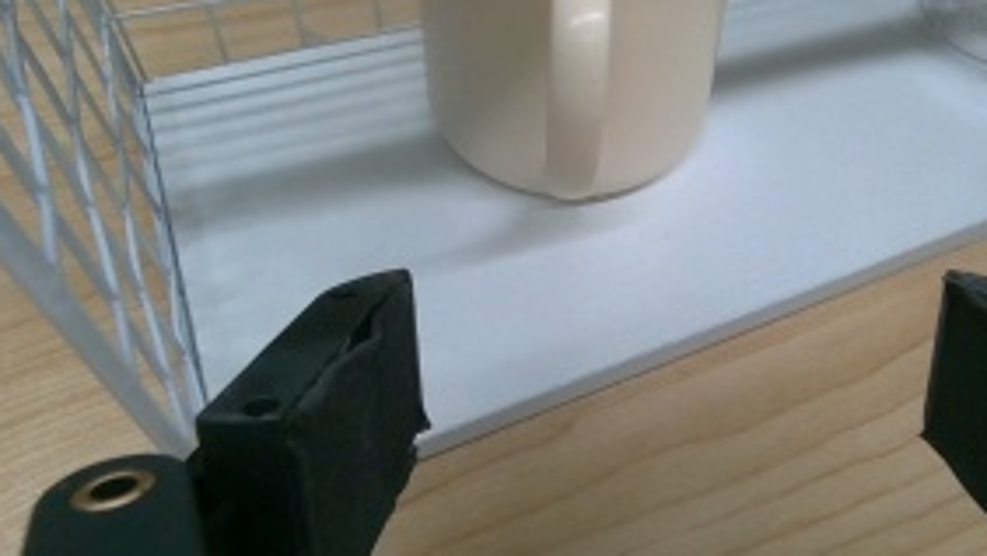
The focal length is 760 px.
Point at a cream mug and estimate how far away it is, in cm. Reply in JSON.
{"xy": [575, 15], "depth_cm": 14.4}
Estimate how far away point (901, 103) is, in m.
0.261
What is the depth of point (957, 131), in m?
0.255
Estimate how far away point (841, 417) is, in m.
0.202
